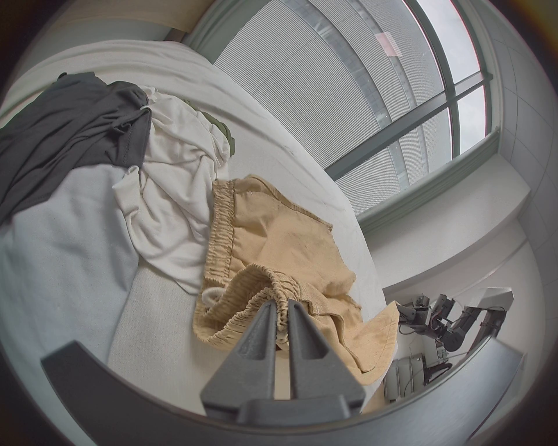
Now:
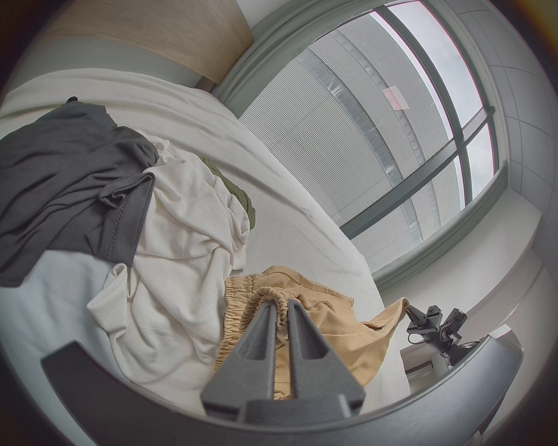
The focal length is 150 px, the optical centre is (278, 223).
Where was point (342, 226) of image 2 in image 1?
[326, 169]
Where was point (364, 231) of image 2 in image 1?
[349, 172]
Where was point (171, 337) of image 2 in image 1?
[172, 217]
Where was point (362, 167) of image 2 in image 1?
[346, 109]
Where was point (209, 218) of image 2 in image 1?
[196, 135]
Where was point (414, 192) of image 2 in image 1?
[403, 134]
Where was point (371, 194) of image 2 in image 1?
[356, 136]
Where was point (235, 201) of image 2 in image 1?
[216, 129]
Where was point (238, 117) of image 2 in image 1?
[213, 61]
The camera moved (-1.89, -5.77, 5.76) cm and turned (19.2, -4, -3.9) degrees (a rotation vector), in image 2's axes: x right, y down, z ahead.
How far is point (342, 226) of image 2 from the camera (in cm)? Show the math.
In image 1: (326, 169)
Lens distortion: small
Corrected for the turn = (326, 169) rotated by (-19.2, 4, 3.9) degrees = (337, 224)
Shift in x = 337 - 342 = -5 px, too small to triangulate
Estimated depth ≈ 143.2 cm
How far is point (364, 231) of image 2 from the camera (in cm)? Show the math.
In image 1: (349, 172)
Lens distortion: too large to triangulate
Estimated depth ≈ 132.1 cm
